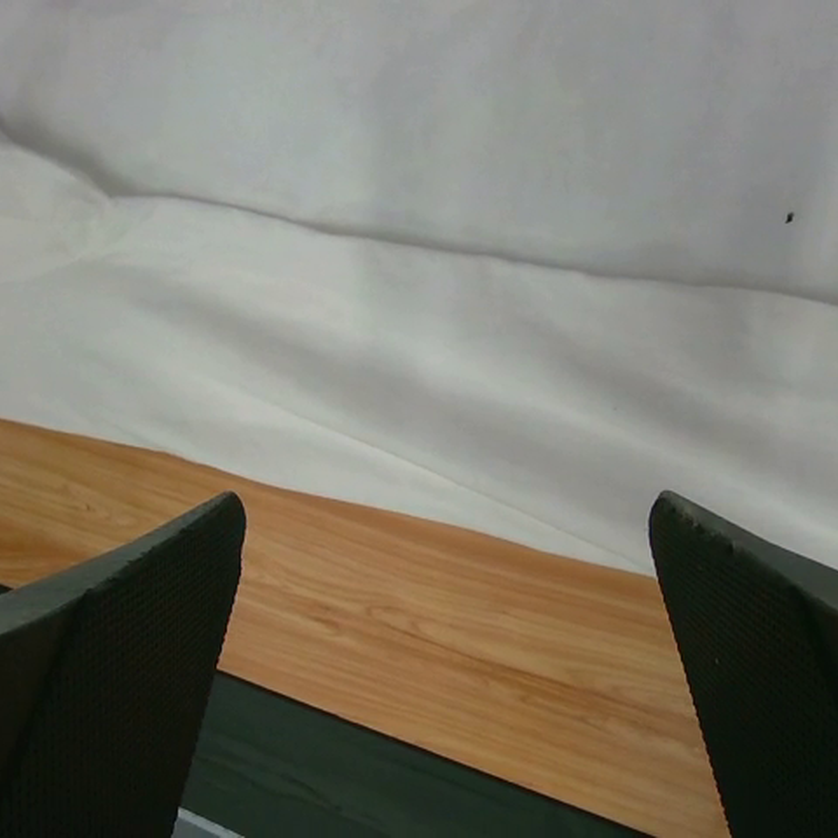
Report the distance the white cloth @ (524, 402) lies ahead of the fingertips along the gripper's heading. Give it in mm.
98
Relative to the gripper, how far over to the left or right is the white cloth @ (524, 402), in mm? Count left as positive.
-29
